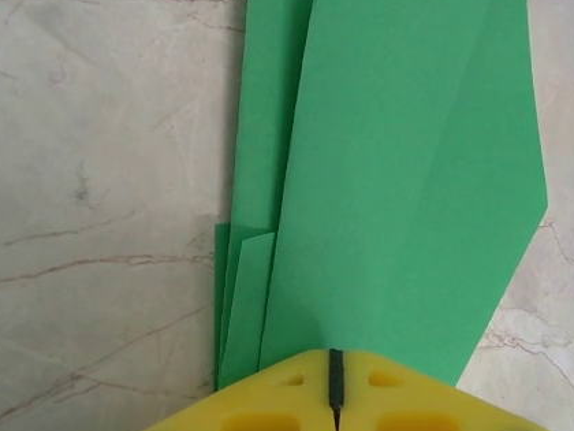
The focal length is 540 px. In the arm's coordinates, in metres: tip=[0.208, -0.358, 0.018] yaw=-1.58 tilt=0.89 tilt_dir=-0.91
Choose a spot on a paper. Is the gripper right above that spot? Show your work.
Paper: pixel (409, 123)
Going straight down, the gripper lands at: (314, 375)
Gap right in the image ≈ 0.021 m
Gap up in the image ≈ 0.047 m
Image right, in the arm's axes = (cos(yaw), sin(yaw)) = (cos(-1.58), sin(-1.58)) = (-0.009, -1.000)
Image up, in the arm's axes = (-sin(yaw), cos(yaw)) = (1.000, -0.009)
Move = gap right × image right + gap up × image up = 0.021 × (-0.009, -1.000) + 0.047 × (1.000, -0.009) = (0.047, -0.021) m
Target = tip + move = (0.208, -0.358) + (0.047, -0.021) = (0.255, -0.379) m
Distance to move = √(0.047² + (-0.021)²) = 0.051 m
Lined up (within 0.02 m)? 0.051 ≥ 0.02, so no
